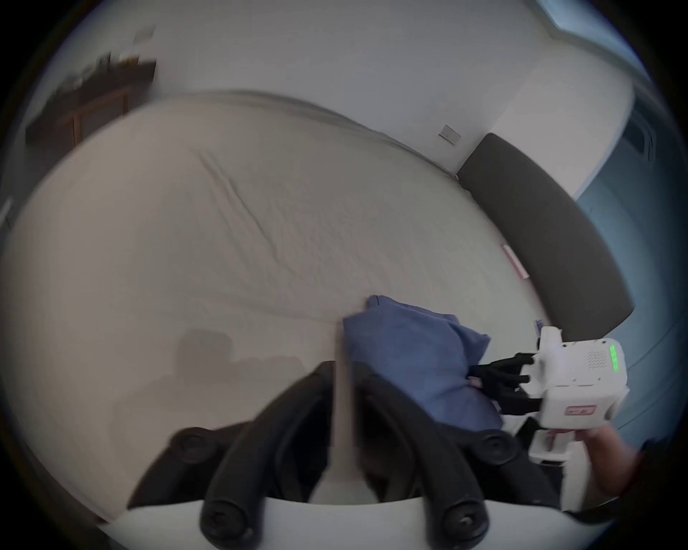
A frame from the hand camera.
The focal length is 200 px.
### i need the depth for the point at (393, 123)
About 1043 millimeters.

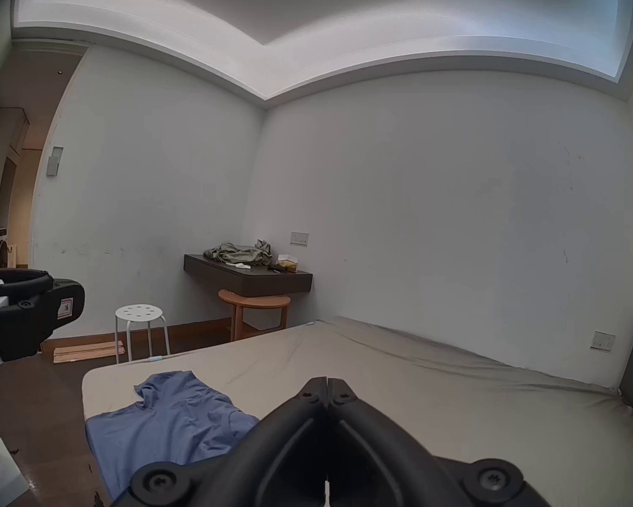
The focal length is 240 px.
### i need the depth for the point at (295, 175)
About 1986 millimeters.

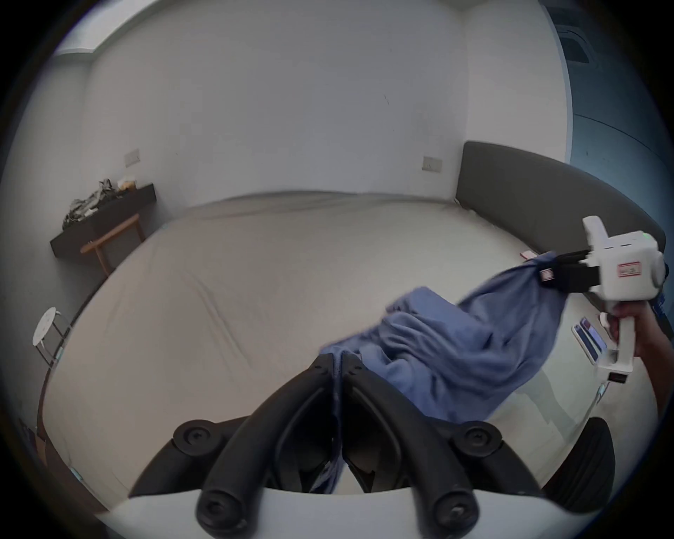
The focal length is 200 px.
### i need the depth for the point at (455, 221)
About 915 millimeters.

